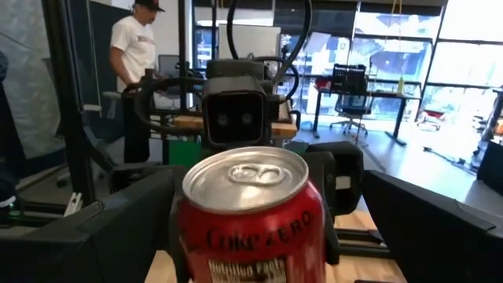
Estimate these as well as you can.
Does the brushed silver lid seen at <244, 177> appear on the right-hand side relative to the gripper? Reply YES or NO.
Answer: NO
